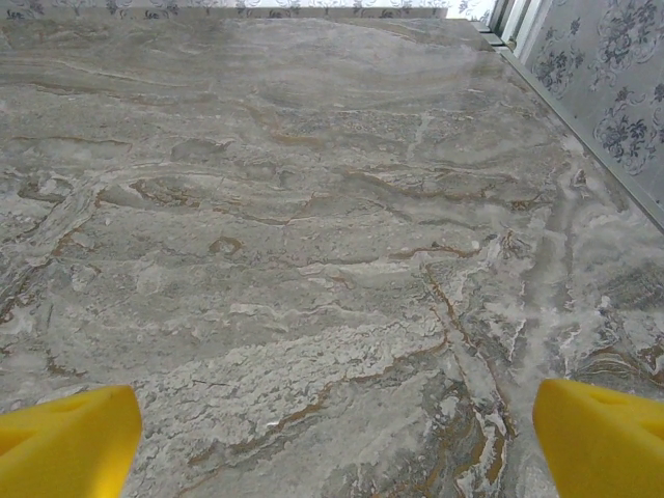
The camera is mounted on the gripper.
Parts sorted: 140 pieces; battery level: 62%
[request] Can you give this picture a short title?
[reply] Empty Marble-Patterned Surface
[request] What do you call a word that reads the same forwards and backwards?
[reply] A palindrome
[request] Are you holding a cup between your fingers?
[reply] No, there is nothing between my fingers.
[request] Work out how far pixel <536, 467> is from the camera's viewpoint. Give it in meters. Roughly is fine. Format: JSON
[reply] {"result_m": 0.14}
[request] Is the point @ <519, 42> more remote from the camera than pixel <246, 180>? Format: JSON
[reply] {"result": true}
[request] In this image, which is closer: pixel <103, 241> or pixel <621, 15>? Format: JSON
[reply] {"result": "pixel <103, 241>"}
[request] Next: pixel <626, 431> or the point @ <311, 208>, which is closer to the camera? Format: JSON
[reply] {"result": "pixel <626, 431>"}
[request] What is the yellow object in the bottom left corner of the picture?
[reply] A gripper finger
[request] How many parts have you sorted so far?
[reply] I have sorted 140 pieces so far.
